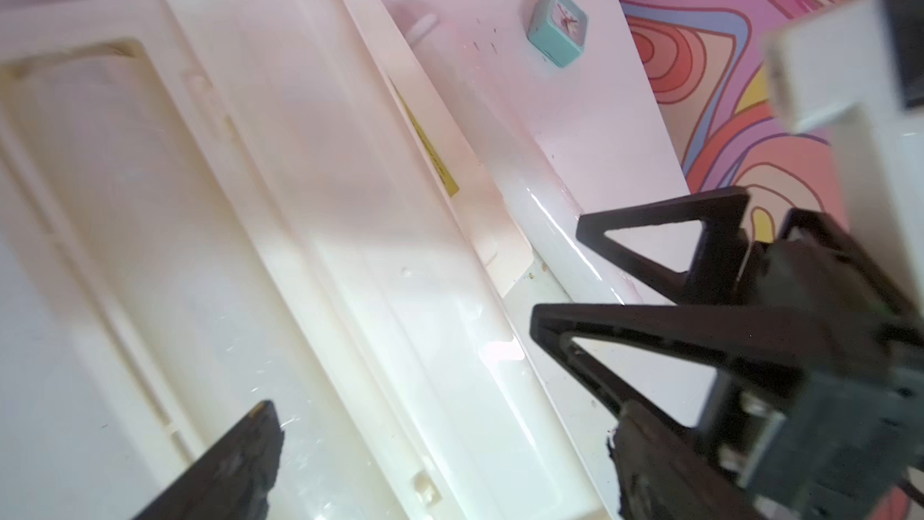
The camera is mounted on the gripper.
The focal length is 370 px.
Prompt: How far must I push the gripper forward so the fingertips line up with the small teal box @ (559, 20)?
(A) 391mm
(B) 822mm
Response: A

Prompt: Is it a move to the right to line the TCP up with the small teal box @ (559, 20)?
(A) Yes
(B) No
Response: A

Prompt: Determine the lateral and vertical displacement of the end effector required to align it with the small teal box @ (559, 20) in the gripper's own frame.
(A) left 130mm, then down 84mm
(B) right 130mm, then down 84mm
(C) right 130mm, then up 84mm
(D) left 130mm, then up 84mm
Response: C

